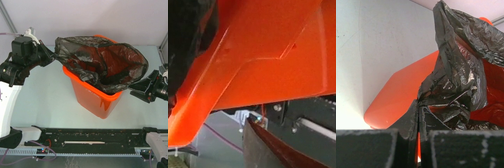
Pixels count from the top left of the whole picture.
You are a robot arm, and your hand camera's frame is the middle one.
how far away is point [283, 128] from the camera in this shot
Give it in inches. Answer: Approximately 26.8 inches.
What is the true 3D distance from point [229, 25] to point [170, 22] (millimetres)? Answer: roughly 39 millimetres
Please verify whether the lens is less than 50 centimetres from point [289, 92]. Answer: yes
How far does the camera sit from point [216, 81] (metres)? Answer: That's 0.162 metres.
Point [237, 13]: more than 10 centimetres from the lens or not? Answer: yes
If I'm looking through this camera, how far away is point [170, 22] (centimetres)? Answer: Approximately 9.9 centimetres.
